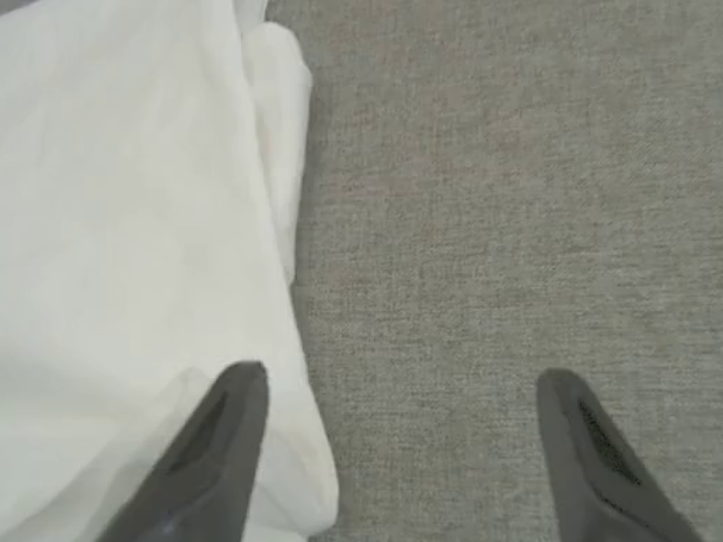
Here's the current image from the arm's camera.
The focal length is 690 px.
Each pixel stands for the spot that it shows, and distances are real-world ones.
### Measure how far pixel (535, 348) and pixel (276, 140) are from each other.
About 3.5 inches.

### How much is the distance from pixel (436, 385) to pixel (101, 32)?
About 6.2 inches.

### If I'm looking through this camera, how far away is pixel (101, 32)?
About 8.9 inches.

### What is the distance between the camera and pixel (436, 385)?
About 6.3 inches.

